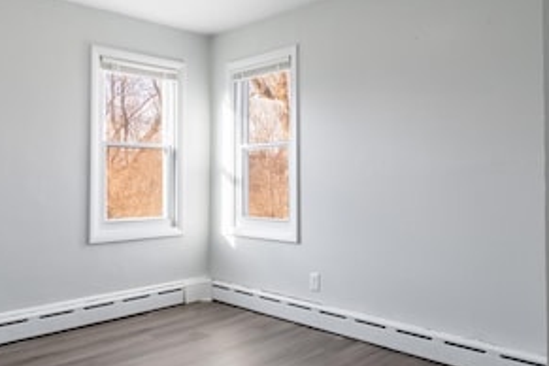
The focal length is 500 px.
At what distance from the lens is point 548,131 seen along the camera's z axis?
1.64m

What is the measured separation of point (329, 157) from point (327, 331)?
51.5 inches

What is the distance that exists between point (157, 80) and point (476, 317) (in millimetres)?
3216

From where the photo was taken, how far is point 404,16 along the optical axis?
11.1ft

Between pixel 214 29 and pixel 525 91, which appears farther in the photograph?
pixel 214 29

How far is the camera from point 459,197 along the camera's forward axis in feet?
10.2

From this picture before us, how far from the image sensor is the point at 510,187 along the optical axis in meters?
2.89

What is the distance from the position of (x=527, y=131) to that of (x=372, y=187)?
110 centimetres

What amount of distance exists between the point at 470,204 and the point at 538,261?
0.49 metres

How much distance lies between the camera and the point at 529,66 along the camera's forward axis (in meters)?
2.81

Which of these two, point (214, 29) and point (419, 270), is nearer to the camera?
point (419, 270)

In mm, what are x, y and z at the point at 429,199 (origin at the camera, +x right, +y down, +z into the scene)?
(1012, 102, 3253)

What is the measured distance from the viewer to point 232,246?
4583 millimetres

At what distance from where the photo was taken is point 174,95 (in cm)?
460

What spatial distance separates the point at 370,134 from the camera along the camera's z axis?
3569 millimetres

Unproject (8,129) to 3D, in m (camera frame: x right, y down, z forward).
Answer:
(-1.91, -0.39, 3.59)

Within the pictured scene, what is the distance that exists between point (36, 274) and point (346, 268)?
2284 mm

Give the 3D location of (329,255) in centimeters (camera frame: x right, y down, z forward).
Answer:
(42, 55, 383)

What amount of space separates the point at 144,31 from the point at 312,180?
6.46 ft

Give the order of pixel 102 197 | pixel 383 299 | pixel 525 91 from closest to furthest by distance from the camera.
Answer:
pixel 525 91 → pixel 383 299 → pixel 102 197

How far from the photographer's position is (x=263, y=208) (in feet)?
14.6

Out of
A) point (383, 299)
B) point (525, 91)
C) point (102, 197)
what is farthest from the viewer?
point (102, 197)
